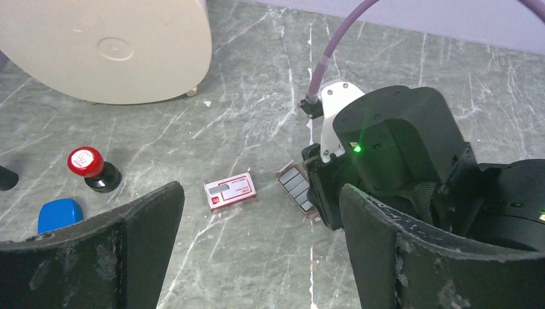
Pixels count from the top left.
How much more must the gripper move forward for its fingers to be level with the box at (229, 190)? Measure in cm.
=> 13.1 cm.
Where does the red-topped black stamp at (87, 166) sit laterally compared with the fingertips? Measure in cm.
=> Left 21.2 cm.
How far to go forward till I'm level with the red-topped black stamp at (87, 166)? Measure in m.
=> 0.111 m.
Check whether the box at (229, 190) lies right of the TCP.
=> Nope.
